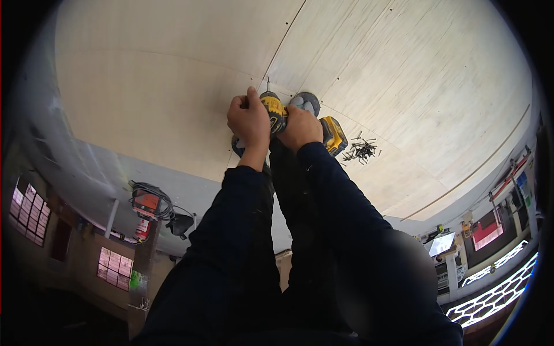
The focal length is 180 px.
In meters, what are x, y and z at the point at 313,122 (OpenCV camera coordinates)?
(0.082, -0.108, 0.374)

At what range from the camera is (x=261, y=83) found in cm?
53.3

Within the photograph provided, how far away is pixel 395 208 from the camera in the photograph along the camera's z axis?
1.316 meters

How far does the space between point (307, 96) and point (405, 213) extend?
5.367 feet

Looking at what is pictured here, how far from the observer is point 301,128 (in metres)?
0.364

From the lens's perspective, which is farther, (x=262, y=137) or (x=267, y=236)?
(x=267, y=236)

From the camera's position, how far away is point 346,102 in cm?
58.1

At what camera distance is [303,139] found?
362 millimetres

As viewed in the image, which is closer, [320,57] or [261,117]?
[261,117]

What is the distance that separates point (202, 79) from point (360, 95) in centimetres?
55.6

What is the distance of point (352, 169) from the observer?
89.0cm

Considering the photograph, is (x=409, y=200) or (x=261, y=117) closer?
(x=261, y=117)

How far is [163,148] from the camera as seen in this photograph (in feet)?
2.478

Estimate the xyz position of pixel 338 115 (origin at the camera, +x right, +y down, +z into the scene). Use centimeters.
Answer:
(23.9, -21.4, 63.0)

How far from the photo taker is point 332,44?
409 millimetres

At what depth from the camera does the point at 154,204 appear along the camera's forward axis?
1.193 meters

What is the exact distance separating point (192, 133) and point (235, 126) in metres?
0.480

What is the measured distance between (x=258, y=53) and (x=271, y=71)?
77 mm

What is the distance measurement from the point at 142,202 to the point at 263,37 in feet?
4.634

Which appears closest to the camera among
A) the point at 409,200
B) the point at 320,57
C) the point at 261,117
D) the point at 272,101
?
the point at 261,117

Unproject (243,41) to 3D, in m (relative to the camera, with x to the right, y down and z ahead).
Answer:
(-0.092, -0.376, 0.406)

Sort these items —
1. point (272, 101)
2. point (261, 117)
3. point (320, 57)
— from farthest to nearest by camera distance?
point (320, 57), point (272, 101), point (261, 117)

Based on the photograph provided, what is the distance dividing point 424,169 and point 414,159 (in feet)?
0.619
